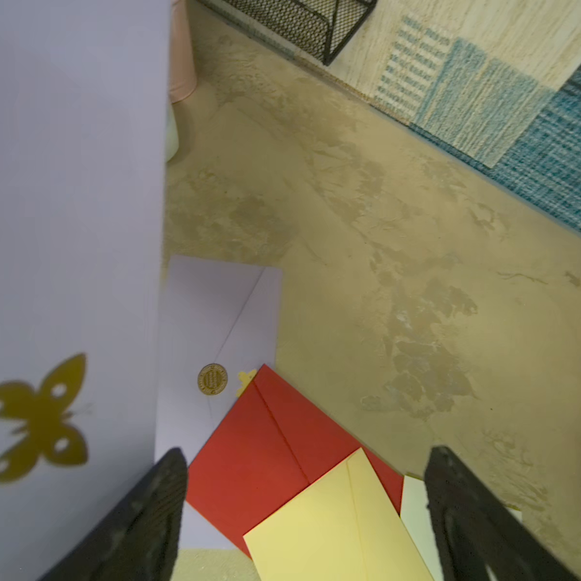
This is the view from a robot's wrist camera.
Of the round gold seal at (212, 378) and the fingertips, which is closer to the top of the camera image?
The round gold seal at (212, 378) is closer to the top edge than the fingertips.
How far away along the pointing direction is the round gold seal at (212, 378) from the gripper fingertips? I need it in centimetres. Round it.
It's 16cm.
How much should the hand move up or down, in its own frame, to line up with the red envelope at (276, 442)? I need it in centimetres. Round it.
Move 14cm down.
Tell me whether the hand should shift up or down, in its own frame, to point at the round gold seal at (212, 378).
Move down.
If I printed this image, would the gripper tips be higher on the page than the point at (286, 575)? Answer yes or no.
Yes.
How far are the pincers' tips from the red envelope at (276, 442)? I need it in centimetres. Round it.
Roughly 19cm.
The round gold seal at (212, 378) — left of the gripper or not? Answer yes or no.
Yes.
